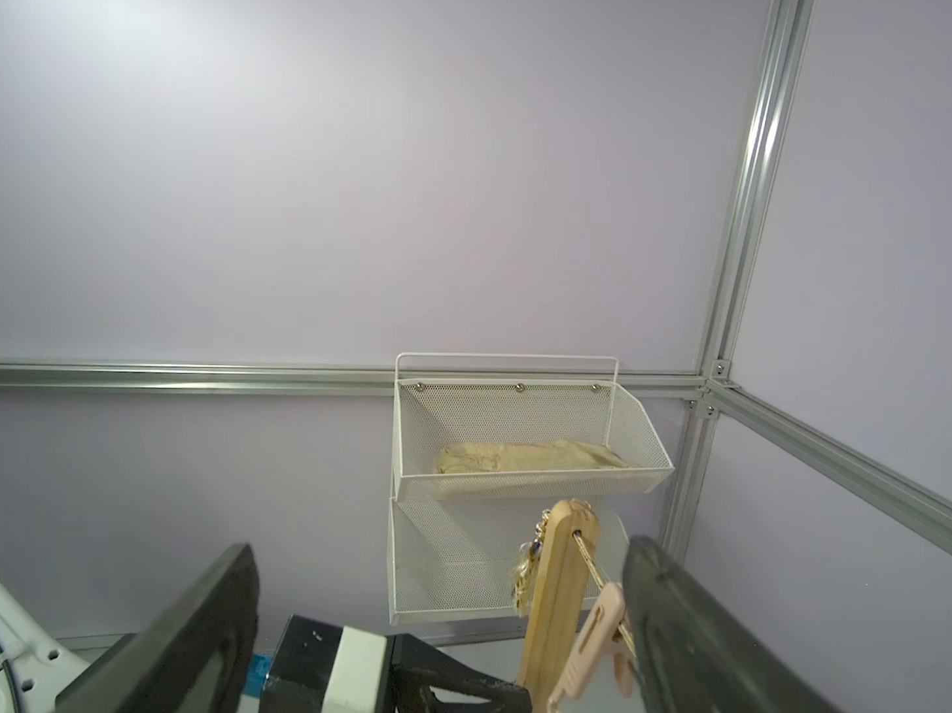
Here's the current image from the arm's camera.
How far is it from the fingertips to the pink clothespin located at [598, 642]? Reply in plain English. 0.165 meters, roughly.
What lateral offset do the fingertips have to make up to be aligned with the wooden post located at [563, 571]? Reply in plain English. 0.075 meters to the right, approximately.
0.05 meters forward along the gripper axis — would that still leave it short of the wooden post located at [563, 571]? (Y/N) Y
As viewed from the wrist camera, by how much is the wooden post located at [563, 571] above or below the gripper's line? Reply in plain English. It's 0.160 meters down.
